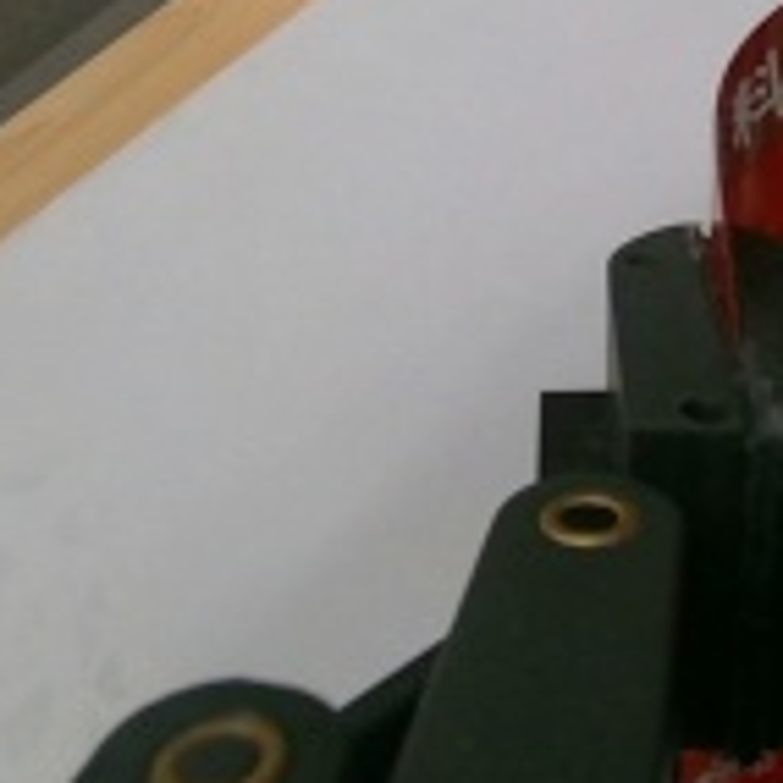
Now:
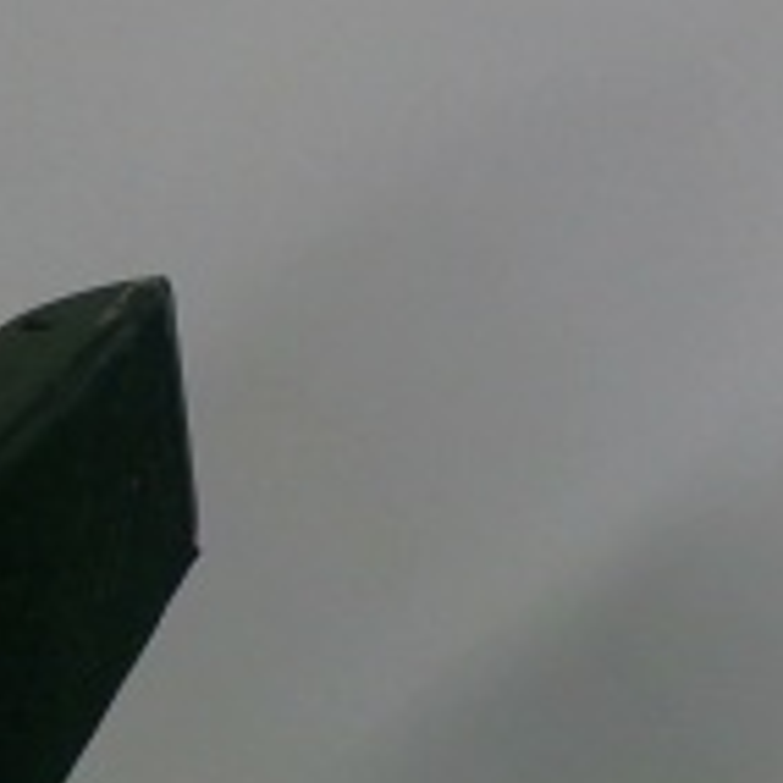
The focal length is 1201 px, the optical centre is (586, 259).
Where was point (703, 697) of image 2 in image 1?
out of view
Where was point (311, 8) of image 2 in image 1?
[421, 484]
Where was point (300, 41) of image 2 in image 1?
[416, 514]
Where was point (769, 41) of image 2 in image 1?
hidden
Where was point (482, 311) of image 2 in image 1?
hidden
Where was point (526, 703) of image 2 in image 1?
out of view
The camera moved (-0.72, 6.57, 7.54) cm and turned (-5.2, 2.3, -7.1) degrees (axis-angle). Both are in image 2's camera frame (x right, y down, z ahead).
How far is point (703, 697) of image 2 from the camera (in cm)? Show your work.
Same point in image 1: out of view, so can't triangulate
Depth ≈ 13.6 cm
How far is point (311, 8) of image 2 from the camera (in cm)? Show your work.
Same point in image 1: (421, 484)
Lens distortion: small
With the camera's turn undone = (421, 484) rotated by (5.2, -2.3, 7.1) degrees = (354, 349)
Parallax in y = 349 − 8 = 341 px
Pixels from centre = 349 − 259 = 90 px
Depth = (focal length × move down − pixels from centre × move ahead) ÷ parallax = (1201 × 6.57 − 90 × 7.54) ÷ 341 = (7890.57 − 678.6) ÷ 341 = 7211.97 ÷ 341 = 21.1 cm
